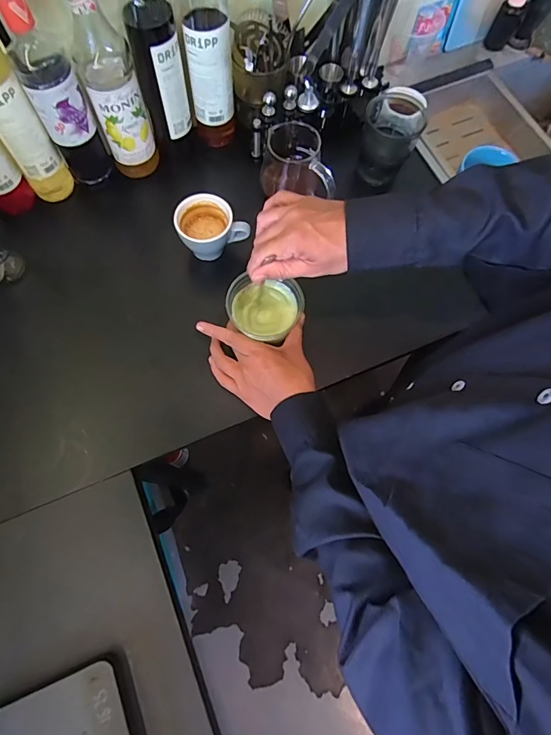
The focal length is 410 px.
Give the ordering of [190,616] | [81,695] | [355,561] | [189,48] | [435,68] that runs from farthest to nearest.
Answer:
[190,616] → [435,68] → [189,48] → [81,695] → [355,561]

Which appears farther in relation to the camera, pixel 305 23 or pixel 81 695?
pixel 305 23

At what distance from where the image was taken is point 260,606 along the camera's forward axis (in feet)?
4.293

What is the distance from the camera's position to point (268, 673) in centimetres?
123.9

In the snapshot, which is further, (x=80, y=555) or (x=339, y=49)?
(x=339, y=49)

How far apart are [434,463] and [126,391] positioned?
16.03 inches

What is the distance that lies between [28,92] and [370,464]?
60.6 centimetres

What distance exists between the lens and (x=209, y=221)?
0.601 metres

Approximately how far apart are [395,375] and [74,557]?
18.49 inches

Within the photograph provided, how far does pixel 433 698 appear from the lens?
0.813 feet

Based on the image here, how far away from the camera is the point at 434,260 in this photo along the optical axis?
406 mm

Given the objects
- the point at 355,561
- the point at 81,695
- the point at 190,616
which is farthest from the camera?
the point at 190,616

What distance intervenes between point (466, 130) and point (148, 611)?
0.951 metres

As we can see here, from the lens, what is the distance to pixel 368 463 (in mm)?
392

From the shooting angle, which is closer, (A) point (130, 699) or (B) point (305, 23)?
(A) point (130, 699)

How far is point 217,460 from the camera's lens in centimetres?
136.8

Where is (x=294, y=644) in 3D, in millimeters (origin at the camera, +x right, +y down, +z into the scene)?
(53, 846, 1280)

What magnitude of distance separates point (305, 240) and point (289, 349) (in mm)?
180

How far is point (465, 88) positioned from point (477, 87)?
2.4 centimetres

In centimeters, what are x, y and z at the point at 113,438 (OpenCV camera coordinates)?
(-21.6, 9.4, 52.9)

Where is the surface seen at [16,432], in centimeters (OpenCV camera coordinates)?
(-34.6, 8.7, 52.3)

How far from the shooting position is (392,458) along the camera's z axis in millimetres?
363

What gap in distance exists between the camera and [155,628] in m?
0.484
